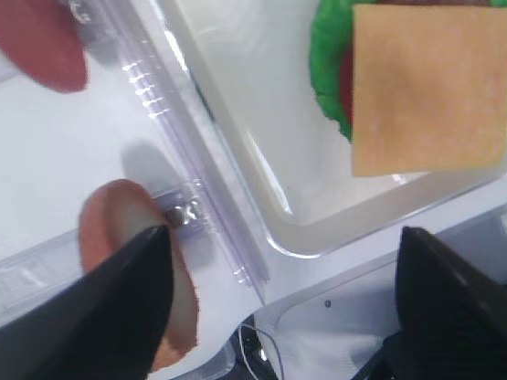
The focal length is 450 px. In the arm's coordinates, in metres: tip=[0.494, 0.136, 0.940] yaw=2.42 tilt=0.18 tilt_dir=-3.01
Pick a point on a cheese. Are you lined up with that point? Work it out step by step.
Cheese: pixel (434, 67)
Where the gripper would land: (251, 125)
Error right in the picture ≈ 0.090 m
Error up in the picture ≈ 0.038 m
Picture right, in the arm's axes = (cos(yaw), sin(yaw)) = (cos(2.42), sin(2.42)) = (-0.751, 0.661)
Picture up, in the arm's axes = (-sin(yaw), cos(yaw)) = (-0.661, -0.751)
Move = error right × picture right + error up × picture up = 0.090 × (-0.751, 0.661) + 0.038 × (-0.661, -0.751) = (-0.093, 0.031) m
New position = tip + move = (0.494, 0.136) + (-0.093, 0.031) = (0.401, 0.167) m
Length of the move = √((-0.093)² + 0.031²) = 0.098 m
Lined up (within 0.02 m)? 0.098 ≥ 0.02, so no
